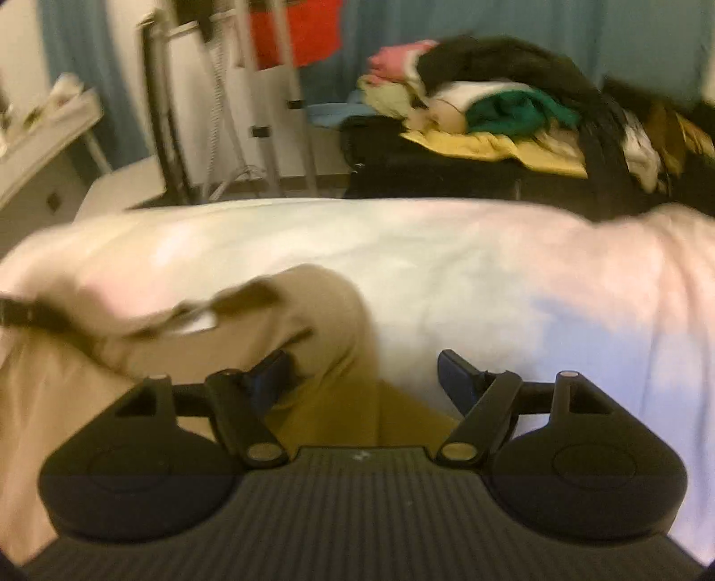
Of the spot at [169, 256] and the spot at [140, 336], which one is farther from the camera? The spot at [169, 256].
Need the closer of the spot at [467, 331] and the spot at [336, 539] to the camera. The spot at [336, 539].
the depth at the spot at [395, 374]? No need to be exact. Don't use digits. One hundred sixty-six millimetres.
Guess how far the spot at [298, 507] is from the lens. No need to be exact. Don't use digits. Forty-two millimetres.
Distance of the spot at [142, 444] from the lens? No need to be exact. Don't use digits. Fifty millimetres.
